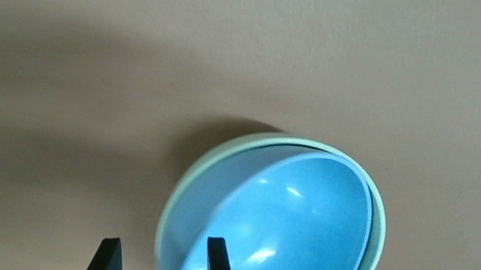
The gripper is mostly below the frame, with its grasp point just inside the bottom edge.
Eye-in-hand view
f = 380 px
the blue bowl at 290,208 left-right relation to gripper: right
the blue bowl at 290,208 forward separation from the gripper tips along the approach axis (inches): 3.4
